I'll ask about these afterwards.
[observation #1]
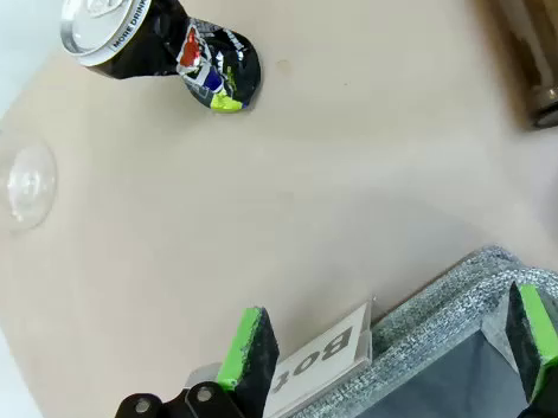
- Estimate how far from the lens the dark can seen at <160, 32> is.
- Somewhere near 18.2 centimetres.
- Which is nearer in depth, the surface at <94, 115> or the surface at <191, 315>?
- Should be the surface at <191, 315>.
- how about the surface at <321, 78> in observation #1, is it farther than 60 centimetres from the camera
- no
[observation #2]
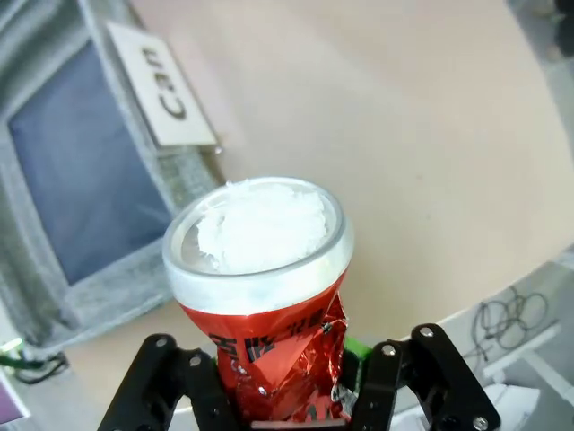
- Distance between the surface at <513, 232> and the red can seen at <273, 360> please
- It comes to 26.6 centimetres.
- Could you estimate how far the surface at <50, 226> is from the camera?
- It's about 27.6 centimetres away.
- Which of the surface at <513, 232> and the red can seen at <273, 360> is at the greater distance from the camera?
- The surface at <513, 232> is more distant.
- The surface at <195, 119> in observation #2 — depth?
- 24.6 centimetres from the camera.
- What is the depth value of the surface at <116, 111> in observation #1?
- That's 32.0 centimetres.
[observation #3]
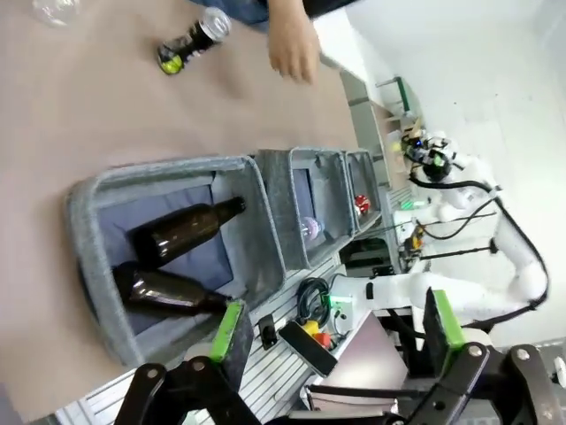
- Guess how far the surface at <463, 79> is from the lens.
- 282.0 centimetres, roughly.
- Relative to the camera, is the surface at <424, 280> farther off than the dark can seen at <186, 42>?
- yes
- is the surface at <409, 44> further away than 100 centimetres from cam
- yes
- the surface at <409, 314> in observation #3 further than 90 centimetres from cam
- yes
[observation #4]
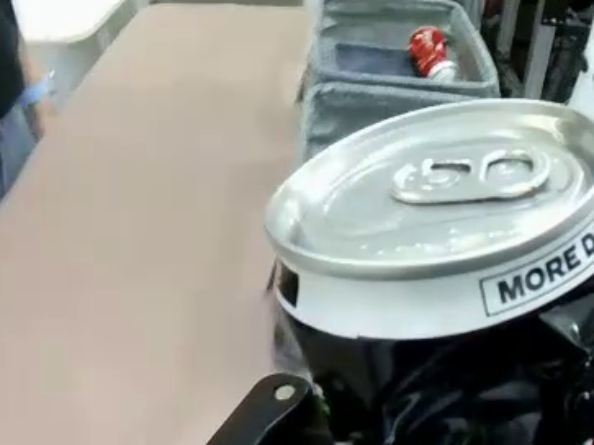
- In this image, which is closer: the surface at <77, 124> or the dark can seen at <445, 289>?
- The dark can seen at <445, 289> is the nearer one.
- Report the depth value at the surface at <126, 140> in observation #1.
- I'd estimate 31.4 centimetres.
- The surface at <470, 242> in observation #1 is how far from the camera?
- About 22.6 centimetres from the camera.
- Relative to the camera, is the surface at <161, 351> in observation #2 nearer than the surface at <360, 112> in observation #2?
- yes
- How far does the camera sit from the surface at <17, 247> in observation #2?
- About 25.5 centimetres.
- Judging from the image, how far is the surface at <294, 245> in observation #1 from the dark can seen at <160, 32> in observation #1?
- It's about 14.6 centimetres.
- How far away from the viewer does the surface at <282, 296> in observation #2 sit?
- 8.8 centimetres from the camera.
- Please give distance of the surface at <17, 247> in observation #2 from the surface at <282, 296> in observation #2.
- Roughly 32.6 centimetres.
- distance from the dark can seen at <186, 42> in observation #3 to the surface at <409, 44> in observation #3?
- Looks like 334.5 centimetres.
